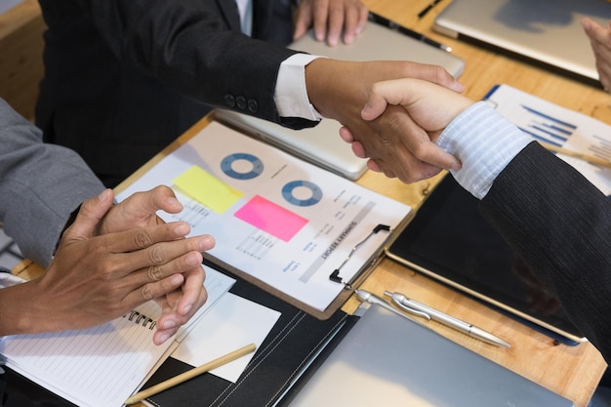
Work out how far the spot at (x=281, y=313) is from the camera's viewpoint.
A: 354 mm
B: 1043 mm
C: 206 mm
D: 607 mm
B
Which of the pen at (x=190, y=374) and the clipboard at (x=305, y=215) is the camera farther from?
A: the pen
B: the clipboard
B
Find the depth of the metal pen at (x=445, y=319).
A: 1037 mm
B: 2054 mm
A
